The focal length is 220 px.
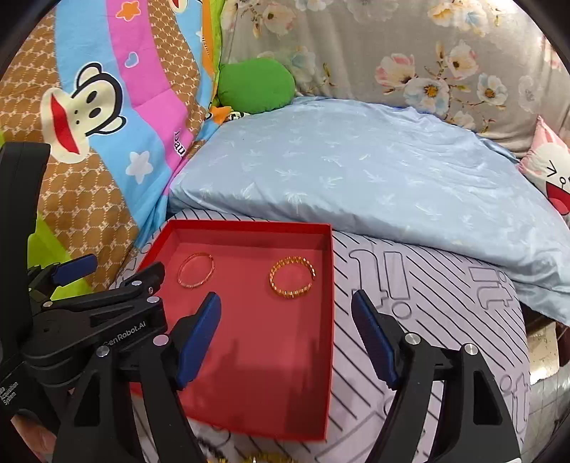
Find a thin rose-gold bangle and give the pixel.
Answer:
(196, 271)

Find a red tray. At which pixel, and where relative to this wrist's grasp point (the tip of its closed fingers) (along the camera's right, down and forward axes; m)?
[329,321], offset (0.040, 0.040, 0.068)

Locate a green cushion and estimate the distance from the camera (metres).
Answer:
(257, 86), 0.724 metres

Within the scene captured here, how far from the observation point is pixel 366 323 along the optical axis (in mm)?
92

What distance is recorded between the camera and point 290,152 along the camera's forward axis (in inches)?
18.26

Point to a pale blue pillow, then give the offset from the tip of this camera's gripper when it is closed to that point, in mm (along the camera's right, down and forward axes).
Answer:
[356, 171], offset (136, -170, 272)

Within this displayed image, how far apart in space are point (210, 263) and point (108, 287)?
0.648 ft

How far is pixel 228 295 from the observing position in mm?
264

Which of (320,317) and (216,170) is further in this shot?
(216,170)

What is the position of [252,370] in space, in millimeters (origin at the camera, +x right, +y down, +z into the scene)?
(-34, 135, 197)

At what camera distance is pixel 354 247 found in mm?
309

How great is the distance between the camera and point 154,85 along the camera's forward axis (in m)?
0.35

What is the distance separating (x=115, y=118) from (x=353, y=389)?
1.847 ft

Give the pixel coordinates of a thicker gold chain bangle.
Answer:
(291, 278)

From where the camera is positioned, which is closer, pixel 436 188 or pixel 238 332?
pixel 238 332

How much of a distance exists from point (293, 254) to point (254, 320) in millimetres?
108

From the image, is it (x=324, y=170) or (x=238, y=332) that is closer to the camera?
(x=238, y=332)

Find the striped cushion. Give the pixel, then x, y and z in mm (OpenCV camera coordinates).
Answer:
(427, 303), at (182, 81, 234)

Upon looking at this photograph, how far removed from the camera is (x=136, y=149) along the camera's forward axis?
1.037 feet

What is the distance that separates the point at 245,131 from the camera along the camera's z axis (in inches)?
23.46

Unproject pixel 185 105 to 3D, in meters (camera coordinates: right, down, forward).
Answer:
(-0.243, -0.328, 0.425)

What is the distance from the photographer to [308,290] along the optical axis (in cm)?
26.4

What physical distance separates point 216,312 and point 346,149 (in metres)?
0.48
